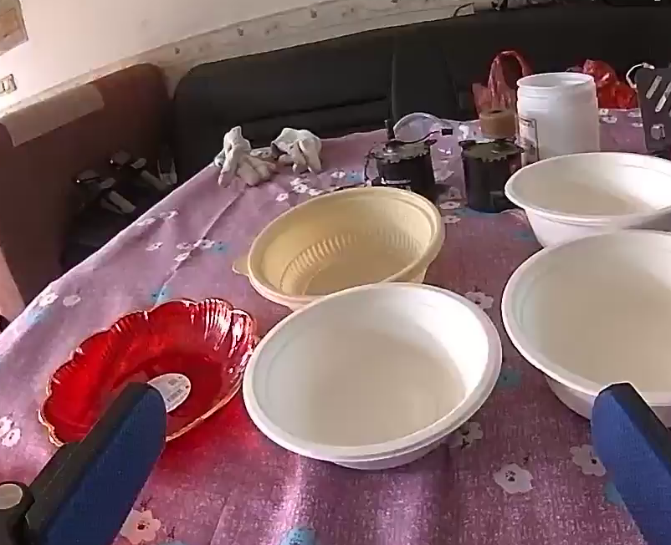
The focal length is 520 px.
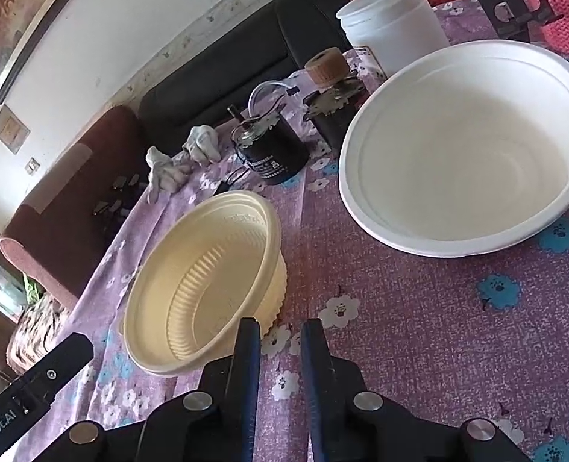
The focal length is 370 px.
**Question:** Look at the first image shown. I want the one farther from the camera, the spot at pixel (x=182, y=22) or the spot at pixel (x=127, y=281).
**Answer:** spot at pixel (x=182, y=22)

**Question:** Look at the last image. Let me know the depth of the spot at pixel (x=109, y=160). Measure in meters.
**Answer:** 1.574

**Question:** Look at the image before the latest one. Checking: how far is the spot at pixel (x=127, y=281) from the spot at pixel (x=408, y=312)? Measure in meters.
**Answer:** 0.320

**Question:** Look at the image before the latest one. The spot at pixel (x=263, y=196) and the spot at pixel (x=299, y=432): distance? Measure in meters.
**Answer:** 0.429

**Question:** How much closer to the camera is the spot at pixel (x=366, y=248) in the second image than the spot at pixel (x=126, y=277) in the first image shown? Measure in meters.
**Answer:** 0.269

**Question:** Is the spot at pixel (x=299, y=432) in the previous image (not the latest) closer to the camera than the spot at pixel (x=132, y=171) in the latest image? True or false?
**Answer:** true

